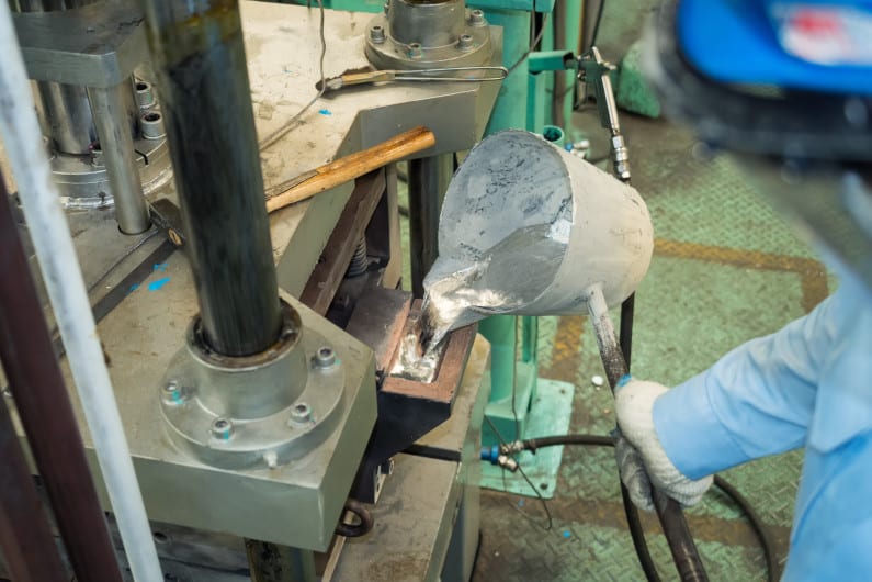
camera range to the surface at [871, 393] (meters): 1.6
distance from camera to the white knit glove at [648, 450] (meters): 2.0
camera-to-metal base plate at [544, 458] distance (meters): 3.1
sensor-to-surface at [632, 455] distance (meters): 2.0
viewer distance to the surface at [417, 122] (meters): 2.0
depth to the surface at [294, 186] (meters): 1.8
